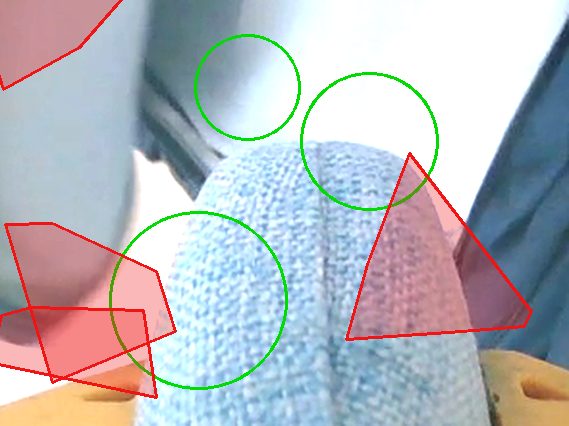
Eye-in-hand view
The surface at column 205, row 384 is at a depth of 6.4 centimetres.
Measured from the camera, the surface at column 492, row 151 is 21.8 centimetres away.
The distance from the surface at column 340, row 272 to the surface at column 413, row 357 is 1.0 centimetres.
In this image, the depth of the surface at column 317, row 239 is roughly 7.3 centimetres.
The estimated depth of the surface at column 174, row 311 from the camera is 7.4 centimetres.
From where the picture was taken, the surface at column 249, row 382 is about 6.3 centimetres away.
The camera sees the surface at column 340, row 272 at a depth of 7.0 centimetres.
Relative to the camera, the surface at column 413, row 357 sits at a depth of 6.6 centimetres.
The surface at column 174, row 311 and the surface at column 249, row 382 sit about 1.4 centimetres from each other.
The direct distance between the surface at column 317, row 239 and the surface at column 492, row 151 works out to 15.7 centimetres.
